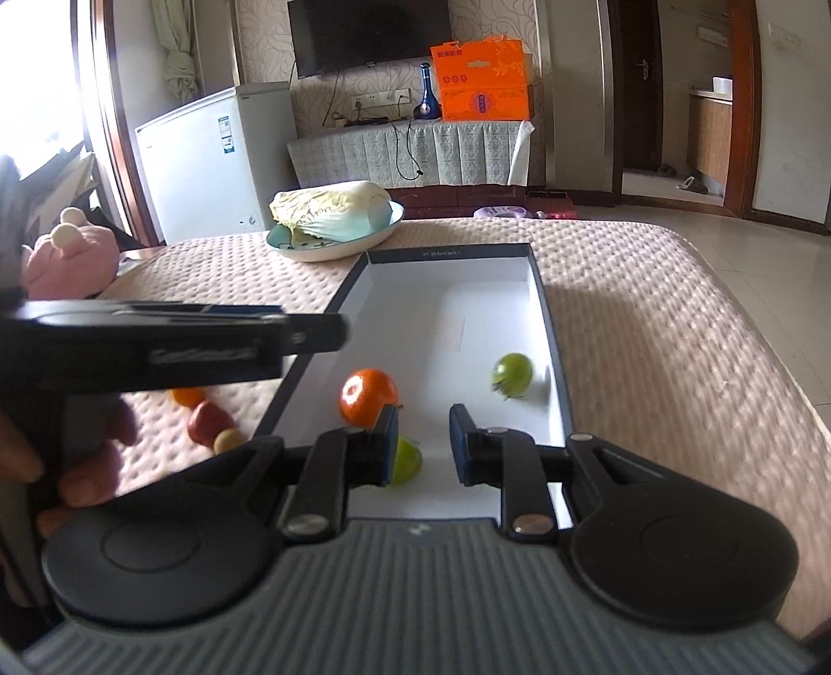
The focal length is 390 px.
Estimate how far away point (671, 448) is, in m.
0.196
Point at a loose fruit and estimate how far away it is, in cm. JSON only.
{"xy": [208, 420], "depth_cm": 23.5}
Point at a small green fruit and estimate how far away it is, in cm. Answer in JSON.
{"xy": [407, 462], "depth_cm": 19.8}
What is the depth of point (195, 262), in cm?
57.2
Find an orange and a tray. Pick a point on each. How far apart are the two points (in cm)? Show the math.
Orange: pixel (367, 395), depth ≈ 22.6 cm
Tray: pixel (451, 252), depth ≈ 38.7 cm
Gap across the image ≈ 12.9 cm
Depth gap = 38.7 - 22.6 = 16.1 cm
Total distance = sqrt(gap across the image^2 + depth gap^2) = sqrt(12.9^2 + 16.1^2) = 20.6 cm
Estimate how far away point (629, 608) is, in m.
0.034
